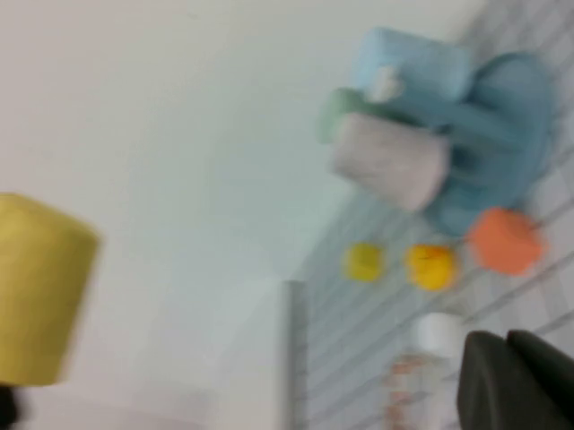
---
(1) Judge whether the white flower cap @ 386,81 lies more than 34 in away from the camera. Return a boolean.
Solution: false
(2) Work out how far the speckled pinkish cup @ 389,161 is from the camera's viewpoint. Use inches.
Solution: 17.0 in
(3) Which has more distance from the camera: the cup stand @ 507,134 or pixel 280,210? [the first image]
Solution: pixel 280,210
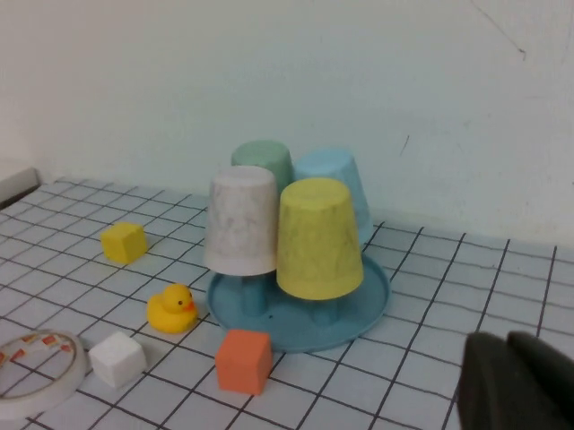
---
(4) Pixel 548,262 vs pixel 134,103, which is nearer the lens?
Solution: pixel 548,262
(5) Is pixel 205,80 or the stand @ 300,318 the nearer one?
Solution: the stand @ 300,318
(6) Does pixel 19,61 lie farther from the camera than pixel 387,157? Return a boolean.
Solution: true
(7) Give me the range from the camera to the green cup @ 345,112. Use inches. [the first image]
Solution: 18.0 in
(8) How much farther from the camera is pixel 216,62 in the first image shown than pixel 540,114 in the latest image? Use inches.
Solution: 4.8 in
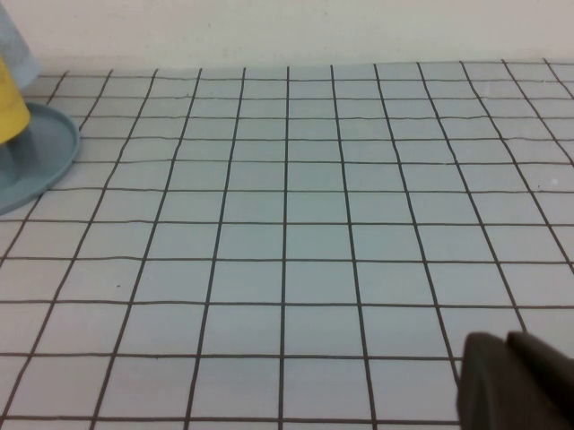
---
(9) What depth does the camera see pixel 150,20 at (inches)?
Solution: 19.8 in
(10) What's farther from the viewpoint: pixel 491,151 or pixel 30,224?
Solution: pixel 491,151
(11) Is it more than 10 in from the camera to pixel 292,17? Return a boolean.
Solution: true
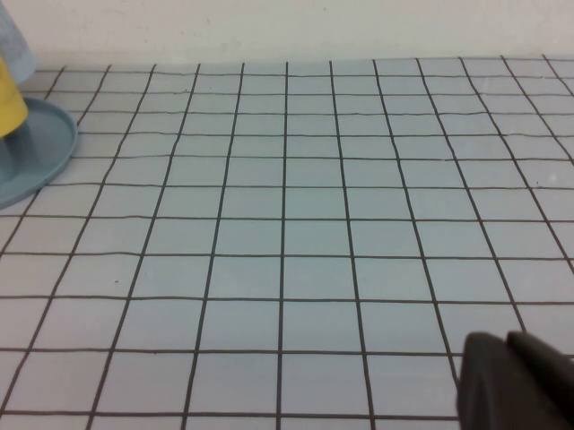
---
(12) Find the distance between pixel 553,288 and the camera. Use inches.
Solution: 12.9 in
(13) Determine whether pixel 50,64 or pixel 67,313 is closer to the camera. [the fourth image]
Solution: pixel 67,313
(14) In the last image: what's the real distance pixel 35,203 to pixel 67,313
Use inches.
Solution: 4.1 in
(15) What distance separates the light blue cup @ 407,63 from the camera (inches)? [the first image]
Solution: 16.1 in
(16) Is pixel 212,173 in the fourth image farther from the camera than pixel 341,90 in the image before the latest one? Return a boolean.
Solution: false
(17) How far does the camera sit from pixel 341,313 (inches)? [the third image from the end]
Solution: 18.0 in
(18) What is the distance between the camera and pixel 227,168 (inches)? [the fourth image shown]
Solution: 16.0 in
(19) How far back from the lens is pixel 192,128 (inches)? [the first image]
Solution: 27.3 in
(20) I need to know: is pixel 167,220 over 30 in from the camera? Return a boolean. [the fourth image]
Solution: false
